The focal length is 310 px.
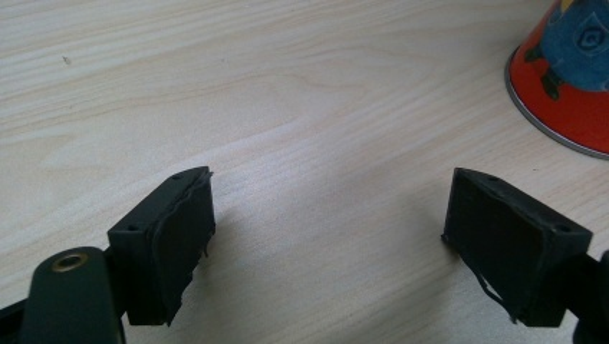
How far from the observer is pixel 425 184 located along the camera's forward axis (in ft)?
0.371

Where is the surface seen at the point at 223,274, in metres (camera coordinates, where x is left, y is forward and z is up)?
(0.026, 0.098, -0.032)

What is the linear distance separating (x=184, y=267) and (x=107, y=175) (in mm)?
66

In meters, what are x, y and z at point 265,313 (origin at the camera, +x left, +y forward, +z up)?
(0.012, 0.093, -0.042)

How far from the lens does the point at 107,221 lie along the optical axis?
10.6cm

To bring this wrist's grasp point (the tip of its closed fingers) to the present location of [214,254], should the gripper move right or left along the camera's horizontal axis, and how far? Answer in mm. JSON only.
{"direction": "left", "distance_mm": 39}

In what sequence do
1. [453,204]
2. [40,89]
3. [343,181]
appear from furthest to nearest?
1. [40,89]
2. [343,181]
3. [453,204]

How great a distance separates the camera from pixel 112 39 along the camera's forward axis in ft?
0.490

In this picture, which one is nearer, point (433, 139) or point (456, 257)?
point (456, 257)

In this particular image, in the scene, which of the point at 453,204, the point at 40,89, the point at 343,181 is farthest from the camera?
the point at 40,89

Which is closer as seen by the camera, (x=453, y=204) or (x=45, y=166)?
(x=453, y=204)

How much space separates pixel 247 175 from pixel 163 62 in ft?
0.241

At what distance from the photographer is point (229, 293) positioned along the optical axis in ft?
0.312

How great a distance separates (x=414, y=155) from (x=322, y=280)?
58mm

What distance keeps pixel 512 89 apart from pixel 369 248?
0.095m

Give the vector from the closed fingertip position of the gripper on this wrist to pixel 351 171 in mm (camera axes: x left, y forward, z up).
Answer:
(-8, 2, 8)

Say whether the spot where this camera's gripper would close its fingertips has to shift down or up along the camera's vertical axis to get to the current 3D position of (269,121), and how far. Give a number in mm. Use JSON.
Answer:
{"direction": "up", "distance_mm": 28}

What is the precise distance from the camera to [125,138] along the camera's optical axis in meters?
0.122

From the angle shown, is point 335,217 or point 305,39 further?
point 305,39

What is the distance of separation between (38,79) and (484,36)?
0.208 m

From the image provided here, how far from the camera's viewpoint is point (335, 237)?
0.104 meters

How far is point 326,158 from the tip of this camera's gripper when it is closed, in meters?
0.013

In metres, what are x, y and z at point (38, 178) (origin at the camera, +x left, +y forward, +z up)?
(0.098, 0.114, -0.002)

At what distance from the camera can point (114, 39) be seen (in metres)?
0.149

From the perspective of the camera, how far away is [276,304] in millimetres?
94

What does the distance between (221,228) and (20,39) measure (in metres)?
0.144

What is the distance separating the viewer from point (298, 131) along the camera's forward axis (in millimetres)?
124
